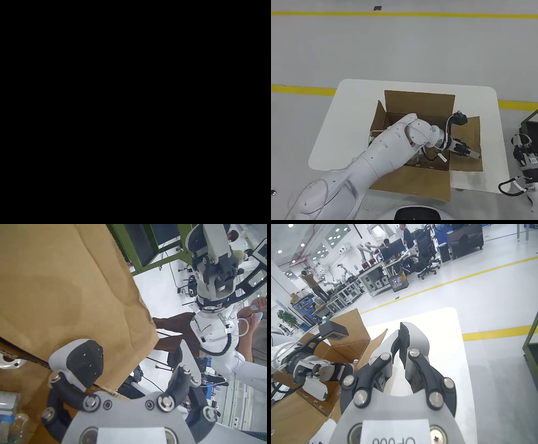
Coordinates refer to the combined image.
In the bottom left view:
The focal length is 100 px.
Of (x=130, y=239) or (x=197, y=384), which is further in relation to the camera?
(x=130, y=239)

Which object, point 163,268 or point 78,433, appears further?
point 163,268

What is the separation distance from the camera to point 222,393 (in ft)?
11.451

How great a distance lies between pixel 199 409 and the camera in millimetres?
66

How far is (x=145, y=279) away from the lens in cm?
150.8

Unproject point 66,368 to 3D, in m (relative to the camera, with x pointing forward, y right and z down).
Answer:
(0.075, -0.048, 0.026)

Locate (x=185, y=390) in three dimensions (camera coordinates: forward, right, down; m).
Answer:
(0.069, 0.040, 0.040)

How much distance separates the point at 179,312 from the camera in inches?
96.55

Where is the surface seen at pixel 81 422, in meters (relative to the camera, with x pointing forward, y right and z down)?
(0.050, -0.025, 0.046)

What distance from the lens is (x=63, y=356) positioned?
7.9cm

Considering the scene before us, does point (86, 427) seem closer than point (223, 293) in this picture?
Yes

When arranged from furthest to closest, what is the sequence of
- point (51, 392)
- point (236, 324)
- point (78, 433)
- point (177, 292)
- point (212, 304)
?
1. point (177, 292)
2. point (236, 324)
3. point (212, 304)
4. point (51, 392)
5. point (78, 433)

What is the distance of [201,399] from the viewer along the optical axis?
0.071 metres

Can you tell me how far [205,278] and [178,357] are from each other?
137mm

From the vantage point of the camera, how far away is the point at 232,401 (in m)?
3.251

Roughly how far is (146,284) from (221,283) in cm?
154.2

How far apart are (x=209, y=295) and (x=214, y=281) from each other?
27 millimetres

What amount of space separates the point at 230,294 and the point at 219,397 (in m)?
5.260

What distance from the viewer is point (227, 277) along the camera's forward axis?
0.132 metres

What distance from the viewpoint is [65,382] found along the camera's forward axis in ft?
0.214

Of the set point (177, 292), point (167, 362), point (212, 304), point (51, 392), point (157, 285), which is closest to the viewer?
point (51, 392)

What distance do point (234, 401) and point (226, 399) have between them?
0.813 ft

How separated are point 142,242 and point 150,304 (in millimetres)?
959
